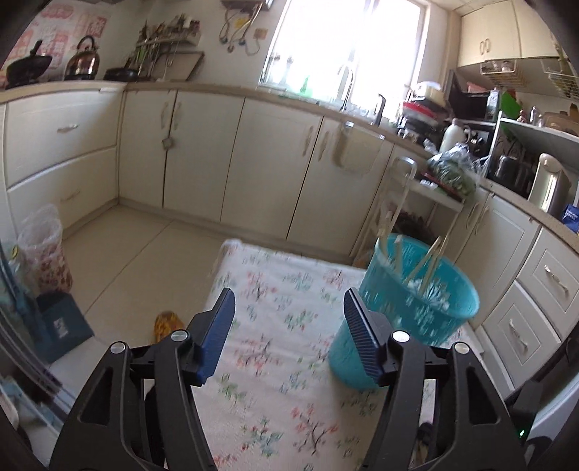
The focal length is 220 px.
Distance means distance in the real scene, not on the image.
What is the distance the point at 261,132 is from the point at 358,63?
1.026 m

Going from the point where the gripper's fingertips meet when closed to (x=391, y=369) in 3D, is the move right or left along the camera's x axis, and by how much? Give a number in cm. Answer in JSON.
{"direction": "right", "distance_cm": 3.5}

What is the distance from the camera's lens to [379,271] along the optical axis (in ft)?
0.581

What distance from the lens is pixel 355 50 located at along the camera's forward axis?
1158 millimetres

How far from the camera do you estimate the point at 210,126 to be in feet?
3.066

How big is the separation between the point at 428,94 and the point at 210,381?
167.6 cm

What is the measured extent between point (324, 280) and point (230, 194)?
2.762 ft

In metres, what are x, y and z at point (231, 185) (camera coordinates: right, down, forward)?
(-0.285, -0.248, 1.075)

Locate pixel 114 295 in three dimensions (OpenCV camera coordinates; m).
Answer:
(-0.660, 0.230, 0.633)

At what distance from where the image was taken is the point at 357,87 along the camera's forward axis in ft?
4.226

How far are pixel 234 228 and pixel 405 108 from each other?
127.0 cm

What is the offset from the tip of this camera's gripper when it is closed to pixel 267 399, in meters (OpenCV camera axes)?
(-0.020, 0.134, 0.052)

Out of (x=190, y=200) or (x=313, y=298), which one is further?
(x=190, y=200)

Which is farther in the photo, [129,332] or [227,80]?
[227,80]

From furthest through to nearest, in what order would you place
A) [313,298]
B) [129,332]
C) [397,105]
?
1. [397,105]
2. [129,332]
3. [313,298]

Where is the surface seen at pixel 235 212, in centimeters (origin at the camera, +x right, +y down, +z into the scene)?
(-27.3, -11.7, 114.5)

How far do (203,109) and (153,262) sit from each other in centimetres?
75.2

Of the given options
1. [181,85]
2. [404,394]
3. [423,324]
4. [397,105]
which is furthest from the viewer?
[397,105]

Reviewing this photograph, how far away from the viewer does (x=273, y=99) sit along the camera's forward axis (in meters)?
0.876

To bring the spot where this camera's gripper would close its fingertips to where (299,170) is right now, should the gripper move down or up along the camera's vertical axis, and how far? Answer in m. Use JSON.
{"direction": "up", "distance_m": 0.342}

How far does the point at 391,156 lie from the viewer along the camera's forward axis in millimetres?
965

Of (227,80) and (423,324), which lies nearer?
(423,324)

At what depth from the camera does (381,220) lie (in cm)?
101.7

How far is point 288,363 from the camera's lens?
0.230 meters

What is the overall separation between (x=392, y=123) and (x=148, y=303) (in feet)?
5.897

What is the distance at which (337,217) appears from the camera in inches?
44.59

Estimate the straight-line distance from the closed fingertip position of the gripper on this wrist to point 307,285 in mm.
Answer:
245
